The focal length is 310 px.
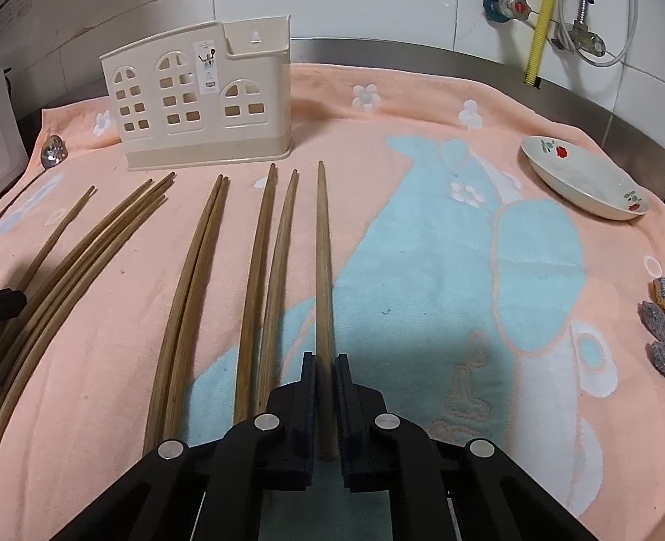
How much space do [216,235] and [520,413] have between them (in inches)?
8.01

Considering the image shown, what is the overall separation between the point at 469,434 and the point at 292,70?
1.361 feet

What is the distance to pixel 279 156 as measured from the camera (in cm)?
28.1

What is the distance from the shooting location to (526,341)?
13.8 centimetres

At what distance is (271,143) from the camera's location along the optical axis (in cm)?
27.2

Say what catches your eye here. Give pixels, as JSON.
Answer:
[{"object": "small white dish", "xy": [582, 179]}]

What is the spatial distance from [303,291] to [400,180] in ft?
0.49

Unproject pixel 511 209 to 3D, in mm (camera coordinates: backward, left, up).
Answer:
(-236, -158, 55)

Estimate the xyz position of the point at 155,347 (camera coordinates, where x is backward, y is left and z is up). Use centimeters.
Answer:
(-13.1, 8.7, -3.7)

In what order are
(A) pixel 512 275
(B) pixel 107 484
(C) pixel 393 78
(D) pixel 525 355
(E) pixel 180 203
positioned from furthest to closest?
(C) pixel 393 78
(E) pixel 180 203
(A) pixel 512 275
(D) pixel 525 355
(B) pixel 107 484

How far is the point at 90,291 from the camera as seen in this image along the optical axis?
15.5cm

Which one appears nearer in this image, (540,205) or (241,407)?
(241,407)

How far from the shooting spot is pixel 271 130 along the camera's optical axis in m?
0.26

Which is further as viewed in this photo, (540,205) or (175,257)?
(540,205)

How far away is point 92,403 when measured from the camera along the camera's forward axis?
104 millimetres

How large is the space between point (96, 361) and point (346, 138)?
315 mm

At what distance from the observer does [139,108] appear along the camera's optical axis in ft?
0.77

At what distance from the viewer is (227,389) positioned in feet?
0.39
